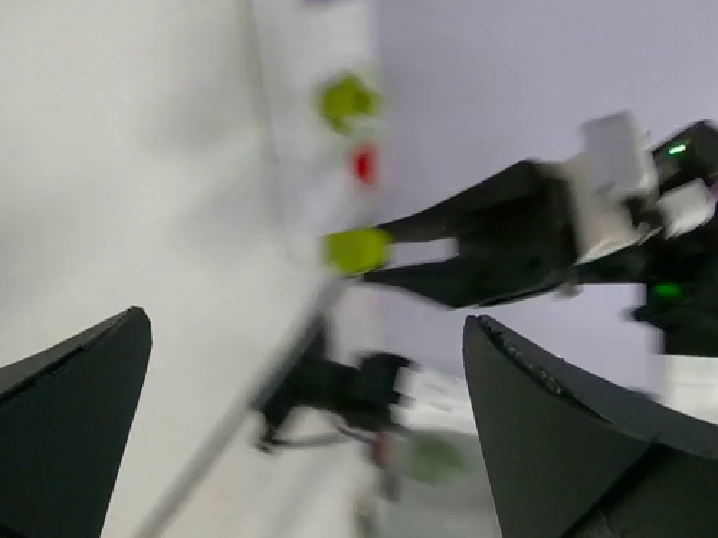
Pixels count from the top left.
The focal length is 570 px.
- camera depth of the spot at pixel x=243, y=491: 61 centimeters.
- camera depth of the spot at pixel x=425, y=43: 75 centimeters.
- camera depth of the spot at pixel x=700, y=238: 36 centimeters.
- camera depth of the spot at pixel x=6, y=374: 9 centimeters.
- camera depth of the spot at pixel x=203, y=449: 54 centimeters.
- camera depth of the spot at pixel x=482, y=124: 77 centimeters.
